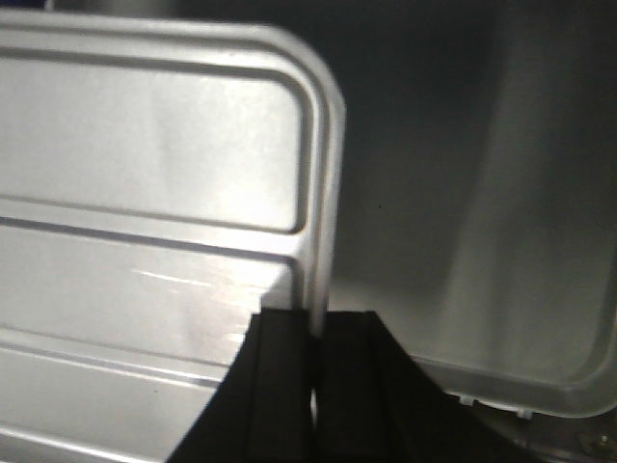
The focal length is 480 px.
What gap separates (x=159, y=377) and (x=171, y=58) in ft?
0.296

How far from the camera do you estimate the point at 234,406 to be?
77 millimetres

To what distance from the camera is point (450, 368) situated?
255mm

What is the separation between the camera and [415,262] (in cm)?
24.8

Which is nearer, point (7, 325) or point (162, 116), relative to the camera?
point (162, 116)

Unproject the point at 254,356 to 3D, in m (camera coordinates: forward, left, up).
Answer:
(0.092, 0.010, -0.028)

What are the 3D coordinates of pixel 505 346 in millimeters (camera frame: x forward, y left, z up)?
(250, -104, -70)

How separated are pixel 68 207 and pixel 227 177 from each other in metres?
0.045

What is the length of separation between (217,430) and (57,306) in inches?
3.51

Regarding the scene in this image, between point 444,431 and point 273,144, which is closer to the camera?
point 444,431

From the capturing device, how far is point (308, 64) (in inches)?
3.85

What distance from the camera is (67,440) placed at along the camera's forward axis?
0.528 ft

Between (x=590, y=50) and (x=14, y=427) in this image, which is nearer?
(x=14, y=427)

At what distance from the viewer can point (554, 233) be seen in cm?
23.5

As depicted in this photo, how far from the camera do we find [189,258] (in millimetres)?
122

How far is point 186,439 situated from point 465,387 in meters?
0.214

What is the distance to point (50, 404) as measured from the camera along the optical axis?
15.5 cm

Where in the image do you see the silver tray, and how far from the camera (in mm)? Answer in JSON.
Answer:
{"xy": [154, 154], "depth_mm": 114}
